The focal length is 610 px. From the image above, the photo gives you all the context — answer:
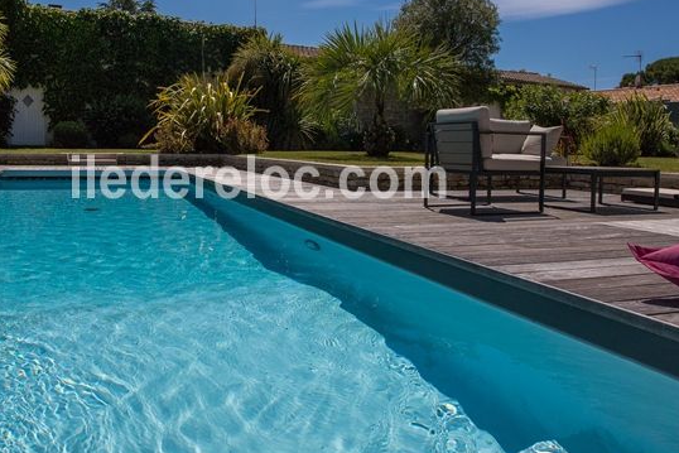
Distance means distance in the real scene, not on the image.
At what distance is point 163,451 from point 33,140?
1772cm

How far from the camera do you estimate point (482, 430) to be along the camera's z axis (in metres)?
2.51

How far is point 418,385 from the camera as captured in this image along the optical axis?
114 inches

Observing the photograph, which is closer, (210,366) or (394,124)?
(210,366)

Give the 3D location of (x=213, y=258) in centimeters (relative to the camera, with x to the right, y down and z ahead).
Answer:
(-111, 27, 525)

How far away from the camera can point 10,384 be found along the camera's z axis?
8.29ft

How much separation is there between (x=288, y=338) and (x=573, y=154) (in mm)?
8960

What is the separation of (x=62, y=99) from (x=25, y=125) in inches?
54.8

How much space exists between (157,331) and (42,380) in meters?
0.78

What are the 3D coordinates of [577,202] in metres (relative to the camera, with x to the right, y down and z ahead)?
(2.44, -0.27, 6.71)

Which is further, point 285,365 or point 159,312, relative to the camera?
point 159,312

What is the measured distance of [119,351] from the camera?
2990 millimetres

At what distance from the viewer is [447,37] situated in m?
21.2

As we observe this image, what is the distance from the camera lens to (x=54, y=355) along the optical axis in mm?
2881

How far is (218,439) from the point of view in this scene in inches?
89.6

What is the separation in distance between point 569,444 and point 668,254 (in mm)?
935

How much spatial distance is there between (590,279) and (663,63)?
62.1 metres

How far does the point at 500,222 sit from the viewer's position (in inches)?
199

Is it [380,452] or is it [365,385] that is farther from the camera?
[365,385]

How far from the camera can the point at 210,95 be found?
508 inches

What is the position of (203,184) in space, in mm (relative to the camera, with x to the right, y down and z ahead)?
(-2100, -645, 9132)

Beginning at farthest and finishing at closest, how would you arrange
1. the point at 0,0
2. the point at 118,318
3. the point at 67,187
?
the point at 0,0 > the point at 67,187 > the point at 118,318

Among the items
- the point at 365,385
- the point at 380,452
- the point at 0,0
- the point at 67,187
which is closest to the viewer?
the point at 380,452
